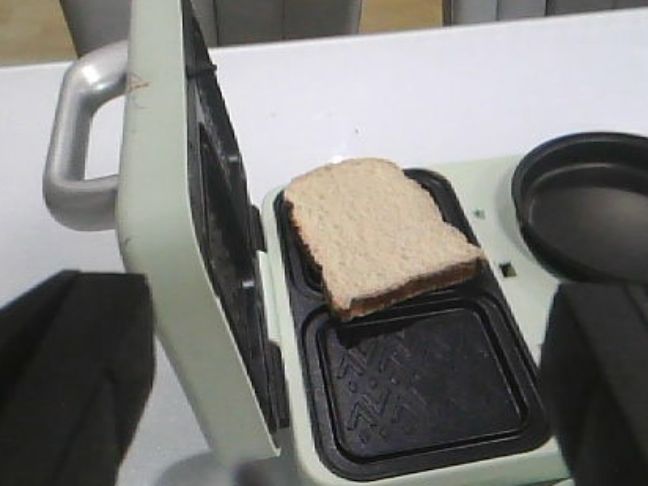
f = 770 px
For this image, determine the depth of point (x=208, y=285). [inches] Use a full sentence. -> The range from the camera to point (x=208, y=285) is 12 inches.
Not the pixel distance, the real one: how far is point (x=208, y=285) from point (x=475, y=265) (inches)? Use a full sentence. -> The actual distance between point (x=208, y=285) and point (x=475, y=265) is close to 10 inches.
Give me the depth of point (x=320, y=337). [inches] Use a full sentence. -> The distance between the lens and point (x=320, y=337) is 19 inches.
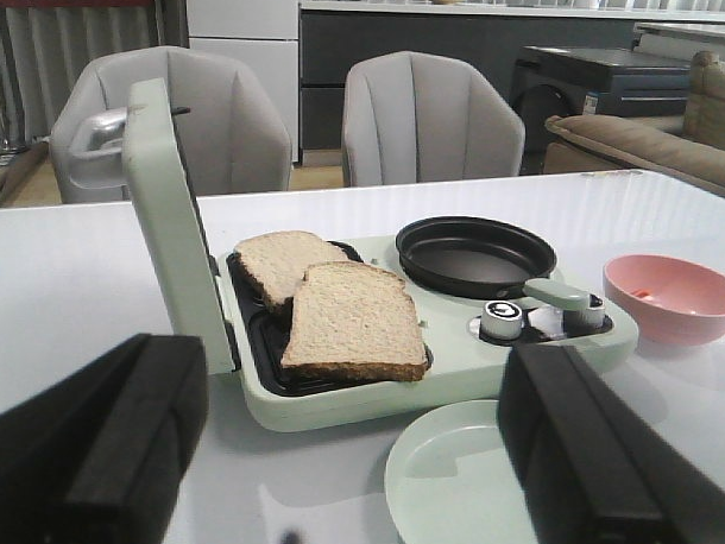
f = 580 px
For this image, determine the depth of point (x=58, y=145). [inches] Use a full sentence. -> The range from the camera to point (x=58, y=145) is 45 inches.
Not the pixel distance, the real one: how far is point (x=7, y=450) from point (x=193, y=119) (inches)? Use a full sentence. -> The actual distance between point (x=7, y=450) and point (x=193, y=119) is close to 52 inches.
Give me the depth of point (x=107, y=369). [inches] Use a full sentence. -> The distance between the lens and point (x=107, y=369) is 4 inches.
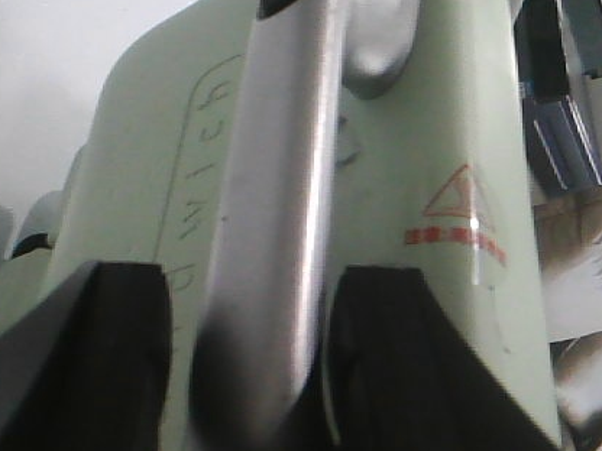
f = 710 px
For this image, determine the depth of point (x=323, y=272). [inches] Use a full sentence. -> The range from the camera to point (x=323, y=272) is 5 inches.
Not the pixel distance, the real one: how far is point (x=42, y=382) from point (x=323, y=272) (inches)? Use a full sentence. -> The actual distance between point (x=42, y=382) and point (x=323, y=272) is close to 2 inches.
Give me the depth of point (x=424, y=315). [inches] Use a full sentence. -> The distance between the lens and point (x=424, y=315) is 4 inches.
